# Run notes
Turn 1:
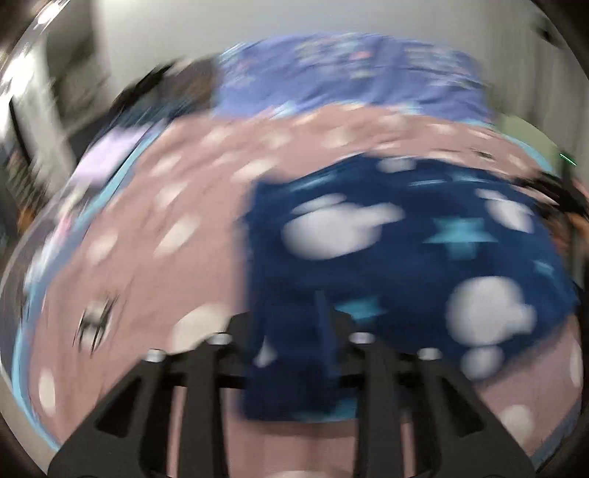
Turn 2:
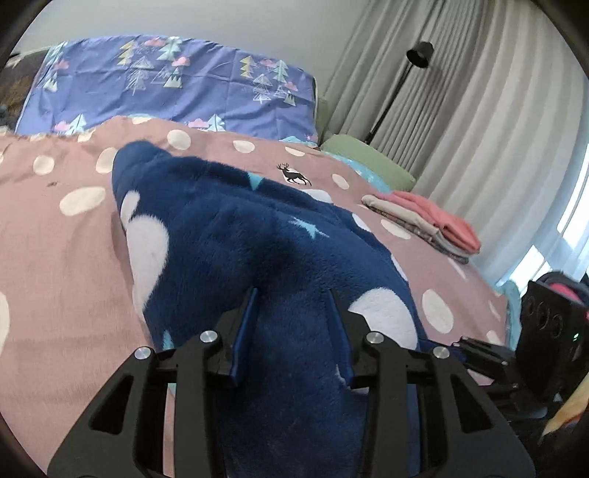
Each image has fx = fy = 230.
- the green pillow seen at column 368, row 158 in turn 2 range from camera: 104.3 cm
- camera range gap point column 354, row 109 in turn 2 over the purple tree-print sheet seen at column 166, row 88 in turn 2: 57.1 cm
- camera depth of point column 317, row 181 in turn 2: 66.6 cm
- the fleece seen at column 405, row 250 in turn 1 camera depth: 17.8 cm
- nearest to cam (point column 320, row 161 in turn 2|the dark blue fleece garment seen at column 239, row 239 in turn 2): the dark blue fleece garment seen at column 239, row 239 in turn 2
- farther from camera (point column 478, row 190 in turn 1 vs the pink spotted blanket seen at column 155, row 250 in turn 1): the pink spotted blanket seen at column 155, row 250 in turn 1
